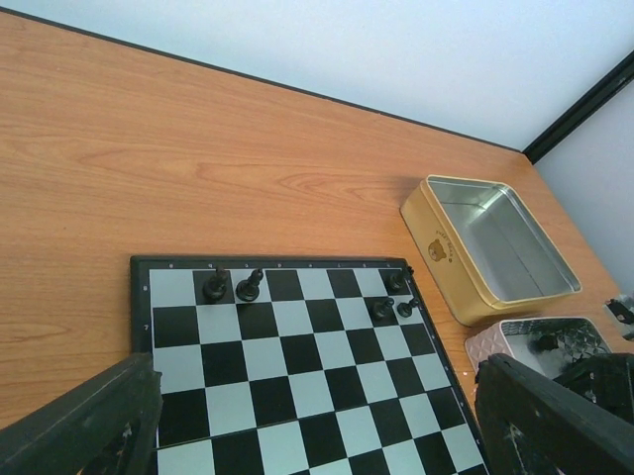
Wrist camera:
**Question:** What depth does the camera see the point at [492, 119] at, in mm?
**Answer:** It's about 770mm away.

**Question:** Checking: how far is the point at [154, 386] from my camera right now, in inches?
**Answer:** It's about 3.8in away.

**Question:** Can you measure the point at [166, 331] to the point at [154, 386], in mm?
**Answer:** I'd say 196mm.

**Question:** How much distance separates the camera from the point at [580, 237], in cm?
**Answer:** It's about 69.5cm away.

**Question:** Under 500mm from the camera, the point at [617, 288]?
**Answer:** No

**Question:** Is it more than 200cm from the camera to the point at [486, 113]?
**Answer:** No

